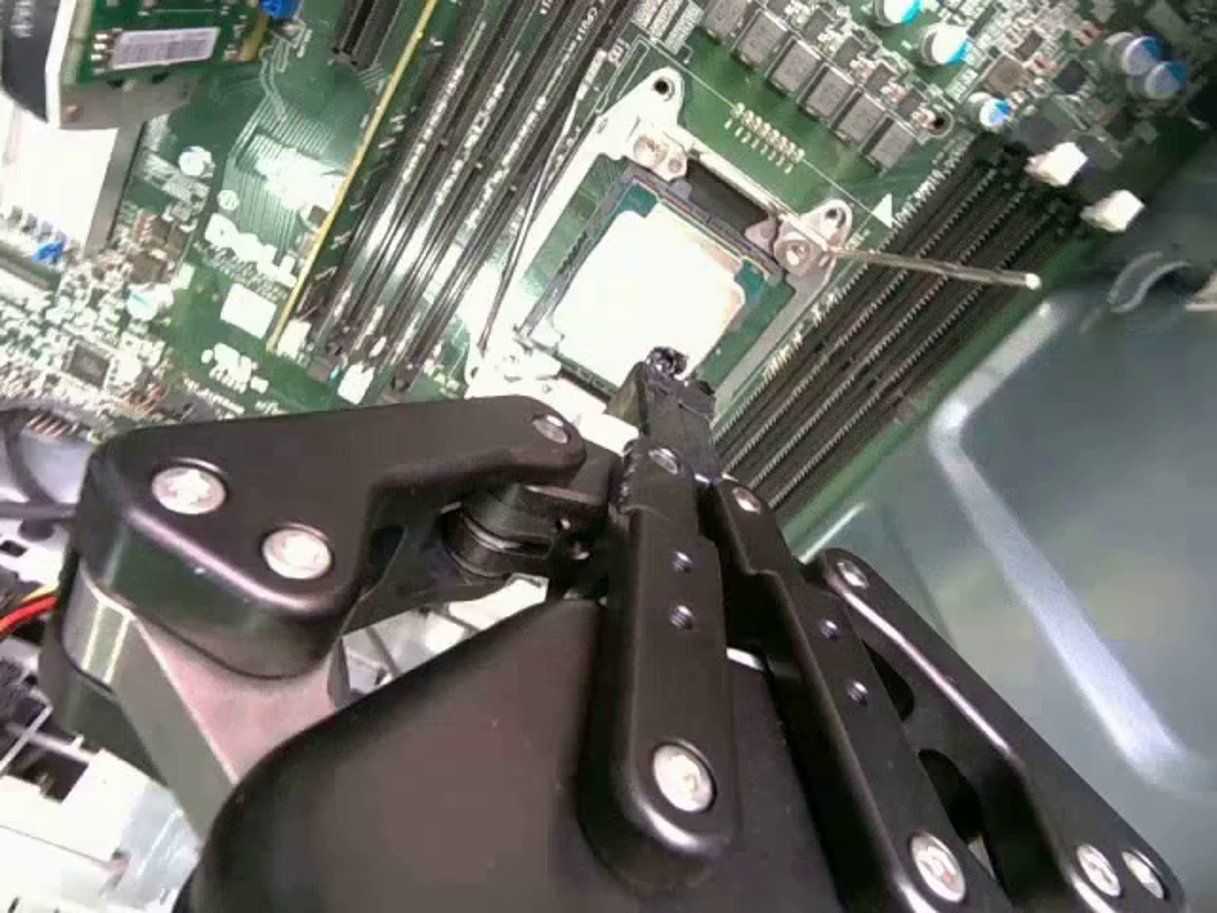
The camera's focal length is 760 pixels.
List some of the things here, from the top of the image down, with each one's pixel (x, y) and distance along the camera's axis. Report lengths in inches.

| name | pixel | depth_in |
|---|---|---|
| cylindrical capacitor | [944, 44] | 6.7 |
| cylindrical capacitor | [1130, 54] | 6.7 |
| cylindrical capacitor | [1164, 80] | 6.8 |
| cylindrical capacitor | [989, 113] | 7.0 |
| white plastic connector | [1062, 164] | 6.8 |
| green motherboard | [350, 200] | 7.0 |
| black memory slot | [434, 204] | 7.8 |
| white plastic connector | [1115, 212] | 7.0 |
| black memory slot | [367, 252] | 8.0 |
| black memory slot | [850, 350] | 8.4 |
| black memory slot | [772, 400] | 8.8 |

